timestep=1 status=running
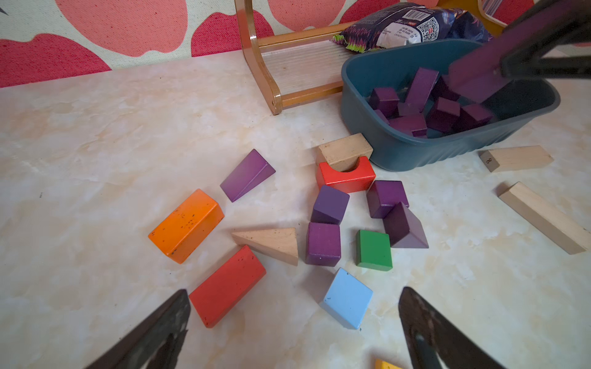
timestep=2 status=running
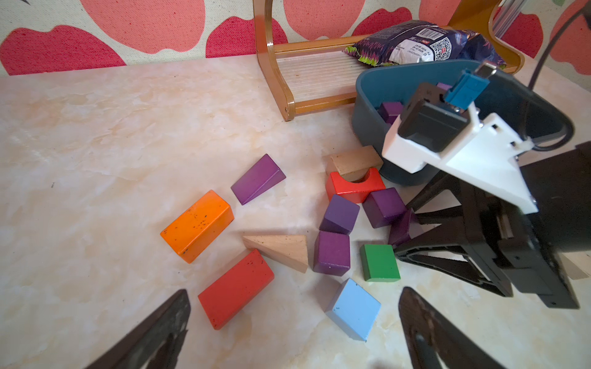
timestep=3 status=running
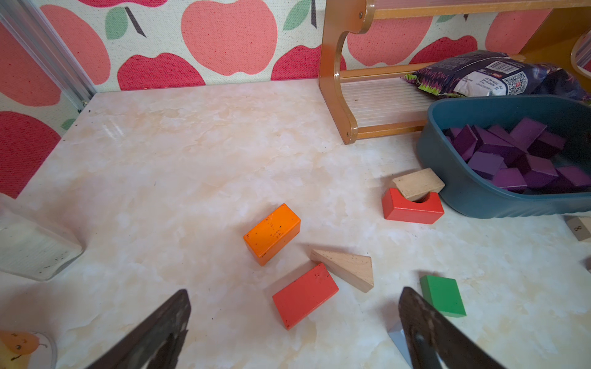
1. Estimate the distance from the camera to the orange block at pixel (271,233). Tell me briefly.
Roughly 221 mm from the viewpoint.
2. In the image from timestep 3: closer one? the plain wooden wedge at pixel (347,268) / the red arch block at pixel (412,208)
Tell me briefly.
The plain wooden wedge is nearer.
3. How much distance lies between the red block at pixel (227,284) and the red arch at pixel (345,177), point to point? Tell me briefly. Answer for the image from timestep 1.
I get 150 mm.
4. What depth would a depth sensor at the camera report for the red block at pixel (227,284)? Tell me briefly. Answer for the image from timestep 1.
I'd estimate 178 mm.
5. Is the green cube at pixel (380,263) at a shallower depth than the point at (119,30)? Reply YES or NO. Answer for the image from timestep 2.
YES
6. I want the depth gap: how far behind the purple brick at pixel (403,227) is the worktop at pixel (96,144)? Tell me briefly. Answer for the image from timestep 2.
Close to 72 mm.
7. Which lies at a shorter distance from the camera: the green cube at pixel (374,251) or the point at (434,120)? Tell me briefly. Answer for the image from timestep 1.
The green cube at pixel (374,251) is nearer.
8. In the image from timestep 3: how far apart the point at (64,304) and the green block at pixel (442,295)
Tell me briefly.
roughly 375 mm
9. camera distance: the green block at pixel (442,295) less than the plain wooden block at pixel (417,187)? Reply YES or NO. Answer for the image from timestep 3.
YES
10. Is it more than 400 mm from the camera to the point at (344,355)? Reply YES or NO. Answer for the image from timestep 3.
NO
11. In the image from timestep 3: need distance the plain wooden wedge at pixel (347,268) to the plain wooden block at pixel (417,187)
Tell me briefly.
Around 137 mm, point to point.
